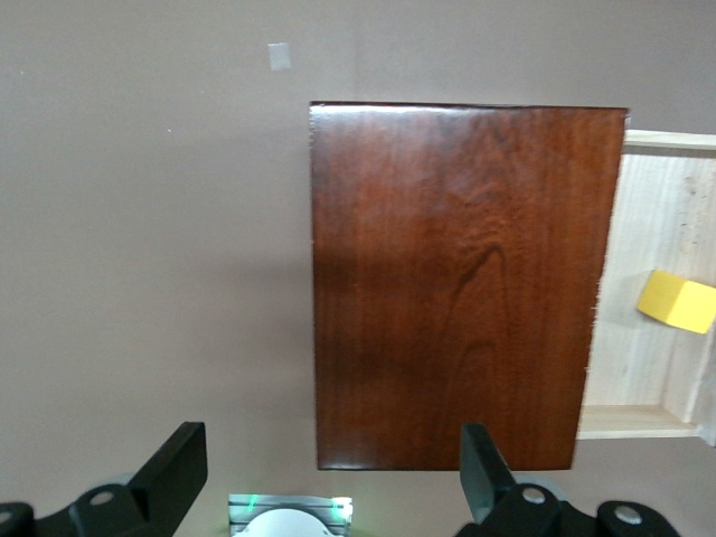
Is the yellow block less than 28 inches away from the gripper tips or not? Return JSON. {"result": true}
